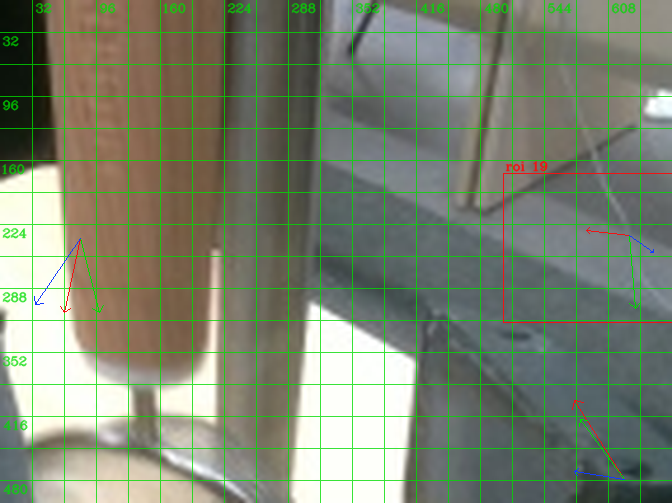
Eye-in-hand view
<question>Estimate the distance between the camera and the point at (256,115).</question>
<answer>0.18 meters</answer>
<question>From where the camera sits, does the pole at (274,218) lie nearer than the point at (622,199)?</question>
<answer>yes</answer>
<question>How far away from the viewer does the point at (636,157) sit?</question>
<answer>2.23 meters</answer>
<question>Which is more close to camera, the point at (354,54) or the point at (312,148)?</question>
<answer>the point at (312,148)</answer>
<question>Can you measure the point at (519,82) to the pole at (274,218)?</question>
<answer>1.72 meters</answer>
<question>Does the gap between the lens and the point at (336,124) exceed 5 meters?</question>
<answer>no</answer>
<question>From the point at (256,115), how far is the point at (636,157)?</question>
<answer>2.14 meters</answer>
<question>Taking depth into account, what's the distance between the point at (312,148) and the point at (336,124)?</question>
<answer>2.09 meters</answer>
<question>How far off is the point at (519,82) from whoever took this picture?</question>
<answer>1.87 meters</answer>
